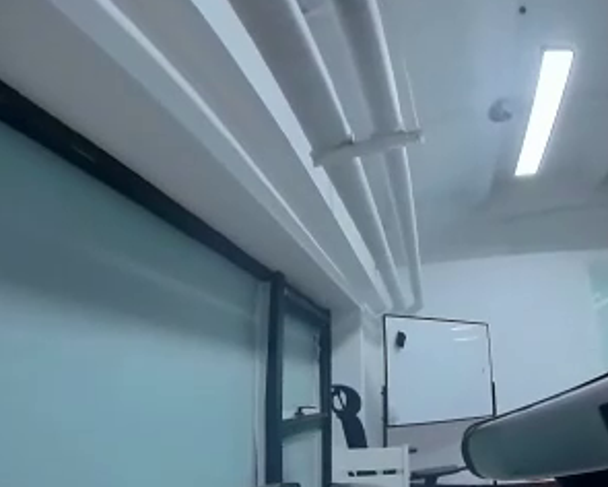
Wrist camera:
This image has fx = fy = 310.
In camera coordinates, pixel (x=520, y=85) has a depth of 206.9 cm.
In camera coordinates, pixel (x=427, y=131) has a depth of 262.2 cm.
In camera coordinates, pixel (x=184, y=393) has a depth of 104.7 cm.
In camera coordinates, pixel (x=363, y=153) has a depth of 119.1 cm.
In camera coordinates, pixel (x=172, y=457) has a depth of 88.9 cm.
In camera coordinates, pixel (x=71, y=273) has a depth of 77.8 cm.
